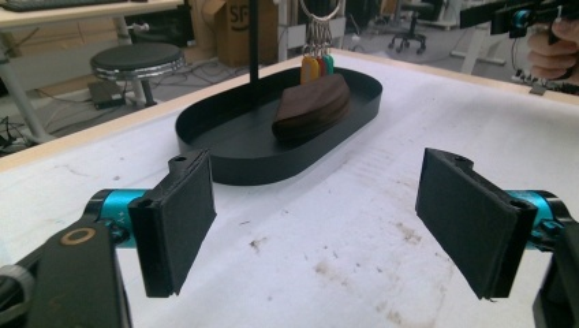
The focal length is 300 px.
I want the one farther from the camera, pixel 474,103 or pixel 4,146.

Pixel 4,146

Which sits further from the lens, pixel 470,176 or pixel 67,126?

Pixel 67,126

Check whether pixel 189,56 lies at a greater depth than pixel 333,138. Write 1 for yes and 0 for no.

1

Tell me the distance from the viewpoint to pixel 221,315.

172 mm

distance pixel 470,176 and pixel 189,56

2886 mm

